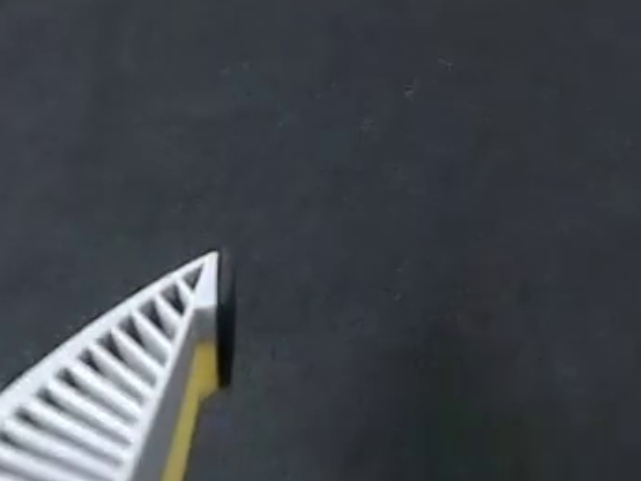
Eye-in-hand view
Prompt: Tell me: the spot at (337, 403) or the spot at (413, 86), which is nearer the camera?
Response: The spot at (337, 403).

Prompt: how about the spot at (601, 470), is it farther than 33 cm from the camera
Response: No.

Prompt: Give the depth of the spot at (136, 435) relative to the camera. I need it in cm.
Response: 9.7 cm.

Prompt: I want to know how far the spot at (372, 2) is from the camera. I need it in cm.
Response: 23.8 cm.

